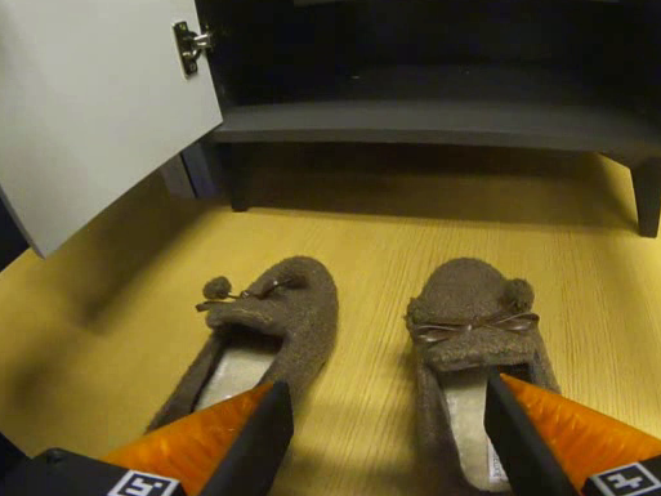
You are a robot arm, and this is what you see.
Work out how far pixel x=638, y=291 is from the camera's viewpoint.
Approx. 28.1 cm.

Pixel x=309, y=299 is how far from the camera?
Approx. 28.8 cm.

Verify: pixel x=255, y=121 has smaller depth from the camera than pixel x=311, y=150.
Yes.

